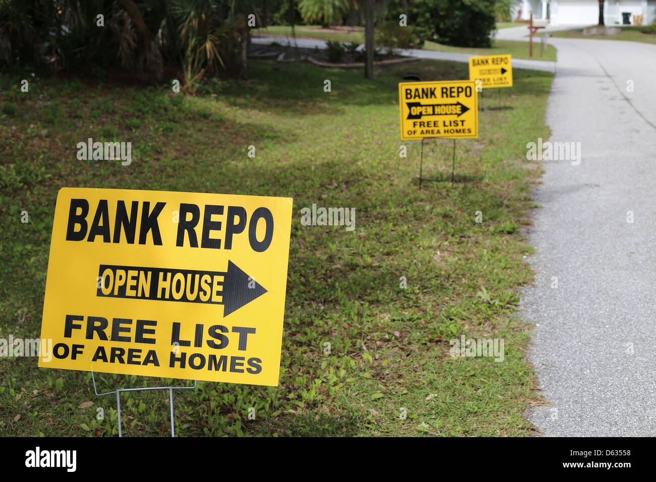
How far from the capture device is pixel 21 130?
11.0 meters

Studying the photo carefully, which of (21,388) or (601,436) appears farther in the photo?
(21,388)

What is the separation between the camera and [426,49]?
34.6 metres

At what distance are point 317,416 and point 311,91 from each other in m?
16.5

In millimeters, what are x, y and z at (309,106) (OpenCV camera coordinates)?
(-559, -3972, 17406)

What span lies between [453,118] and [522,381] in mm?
5556

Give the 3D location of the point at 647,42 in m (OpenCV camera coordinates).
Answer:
(21.75, -13.54, 40.09)

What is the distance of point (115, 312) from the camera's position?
3.33 m

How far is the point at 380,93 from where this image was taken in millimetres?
20516

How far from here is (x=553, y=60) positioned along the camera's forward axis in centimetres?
3130

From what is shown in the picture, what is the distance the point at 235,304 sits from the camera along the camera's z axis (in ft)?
10.7

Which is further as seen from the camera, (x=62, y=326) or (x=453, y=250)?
(x=453, y=250)

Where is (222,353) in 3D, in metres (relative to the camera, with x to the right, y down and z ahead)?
(-0.57, 0.62, 3.22)

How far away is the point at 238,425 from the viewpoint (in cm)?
389

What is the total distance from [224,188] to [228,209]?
599 centimetres

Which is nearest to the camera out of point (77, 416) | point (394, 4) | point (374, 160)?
point (77, 416)

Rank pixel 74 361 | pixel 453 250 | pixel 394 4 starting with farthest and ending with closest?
1. pixel 394 4
2. pixel 453 250
3. pixel 74 361

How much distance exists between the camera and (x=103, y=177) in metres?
9.96

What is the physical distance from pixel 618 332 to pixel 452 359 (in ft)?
4.68

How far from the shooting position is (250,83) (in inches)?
731

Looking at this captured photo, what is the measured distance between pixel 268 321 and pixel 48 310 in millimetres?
1284

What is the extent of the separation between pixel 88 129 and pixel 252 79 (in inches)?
324

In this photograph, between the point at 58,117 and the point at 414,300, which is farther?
the point at 58,117
